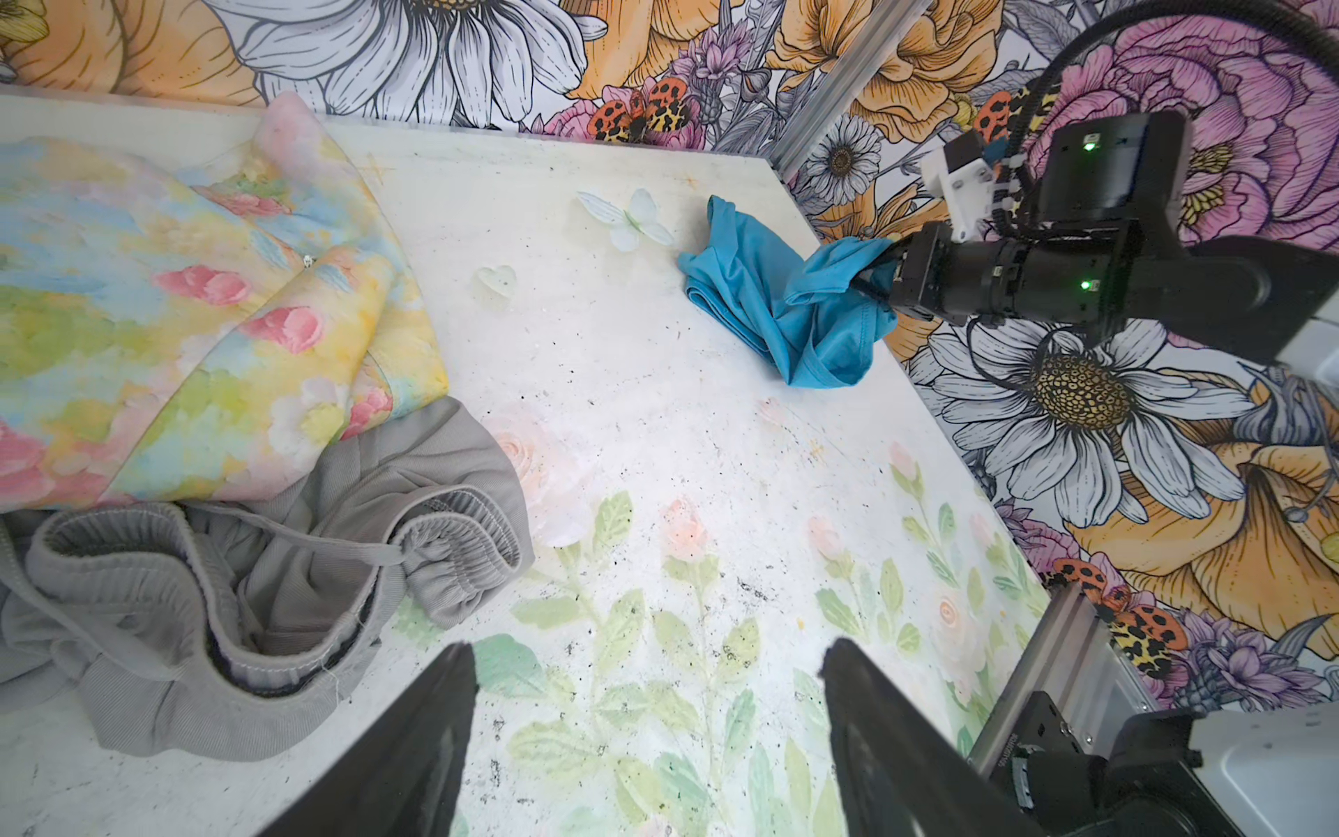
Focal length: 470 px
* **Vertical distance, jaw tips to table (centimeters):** 23.6
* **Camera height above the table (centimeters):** 33.2
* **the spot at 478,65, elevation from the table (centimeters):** 4.5
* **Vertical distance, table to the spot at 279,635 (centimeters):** 3.7
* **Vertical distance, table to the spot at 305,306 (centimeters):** 7.7
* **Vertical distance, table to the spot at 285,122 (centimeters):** 4.5
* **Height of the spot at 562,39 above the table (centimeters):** 8.4
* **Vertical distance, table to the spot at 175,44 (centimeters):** 2.4
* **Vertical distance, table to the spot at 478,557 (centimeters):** 4.1
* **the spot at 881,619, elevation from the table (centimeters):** 0.0
